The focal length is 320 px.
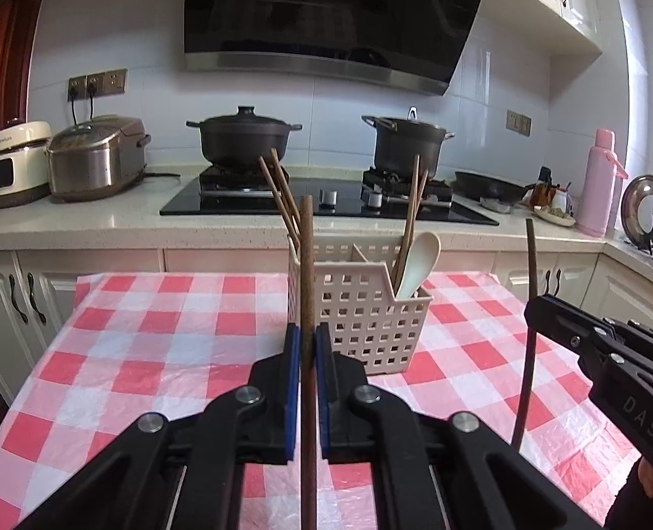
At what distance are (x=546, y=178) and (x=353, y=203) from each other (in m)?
0.872

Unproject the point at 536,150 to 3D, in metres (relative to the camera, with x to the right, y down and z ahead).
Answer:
(1.073, -0.564, 1.267)

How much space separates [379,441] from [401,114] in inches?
47.79

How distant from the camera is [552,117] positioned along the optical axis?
3.862ft

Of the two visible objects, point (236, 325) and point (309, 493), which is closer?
point (309, 493)

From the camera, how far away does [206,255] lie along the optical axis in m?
0.538

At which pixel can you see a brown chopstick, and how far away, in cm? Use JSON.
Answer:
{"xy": [307, 277], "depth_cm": 12.8}

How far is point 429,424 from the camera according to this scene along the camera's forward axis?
0.243ft

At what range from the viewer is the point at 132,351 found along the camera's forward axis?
1.102 ft

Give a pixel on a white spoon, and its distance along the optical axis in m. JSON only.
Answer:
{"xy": [418, 262], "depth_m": 0.349}

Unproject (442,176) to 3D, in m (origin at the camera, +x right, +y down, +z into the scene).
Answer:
(0.489, -0.364, 1.224)

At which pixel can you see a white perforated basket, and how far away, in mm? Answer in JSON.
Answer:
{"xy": [360, 323], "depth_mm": 316}

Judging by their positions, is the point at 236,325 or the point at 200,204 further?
the point at 200,204

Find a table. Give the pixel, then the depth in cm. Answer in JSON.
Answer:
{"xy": [145, 344], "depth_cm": 35.4}

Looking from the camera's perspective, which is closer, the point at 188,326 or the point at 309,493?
the point at 309,493

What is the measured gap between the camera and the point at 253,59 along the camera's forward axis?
80.8cm

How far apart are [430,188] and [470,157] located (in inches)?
22.54

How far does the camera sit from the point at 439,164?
3.935 feet

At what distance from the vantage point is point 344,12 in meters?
0.717

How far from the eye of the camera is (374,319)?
12.47 inches

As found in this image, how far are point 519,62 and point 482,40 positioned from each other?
24.6 cm
